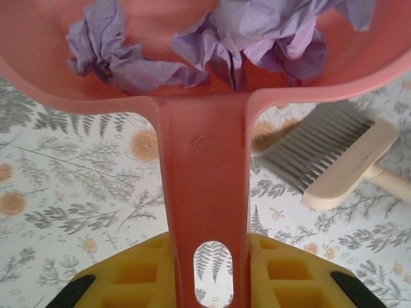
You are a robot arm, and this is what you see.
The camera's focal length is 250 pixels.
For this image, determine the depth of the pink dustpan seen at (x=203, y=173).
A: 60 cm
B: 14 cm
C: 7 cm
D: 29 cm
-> C
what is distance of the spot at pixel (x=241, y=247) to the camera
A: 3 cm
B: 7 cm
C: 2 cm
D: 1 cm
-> B
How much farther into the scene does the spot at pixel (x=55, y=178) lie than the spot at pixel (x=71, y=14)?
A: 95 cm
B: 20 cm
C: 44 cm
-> B
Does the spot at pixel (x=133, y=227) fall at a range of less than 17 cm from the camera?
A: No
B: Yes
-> A
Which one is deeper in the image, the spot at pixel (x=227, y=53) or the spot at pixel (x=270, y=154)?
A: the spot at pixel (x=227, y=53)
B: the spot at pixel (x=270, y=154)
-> B
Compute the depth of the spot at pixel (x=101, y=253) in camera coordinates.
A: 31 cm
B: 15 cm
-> A
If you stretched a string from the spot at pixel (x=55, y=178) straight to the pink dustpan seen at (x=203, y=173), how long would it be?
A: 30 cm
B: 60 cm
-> A
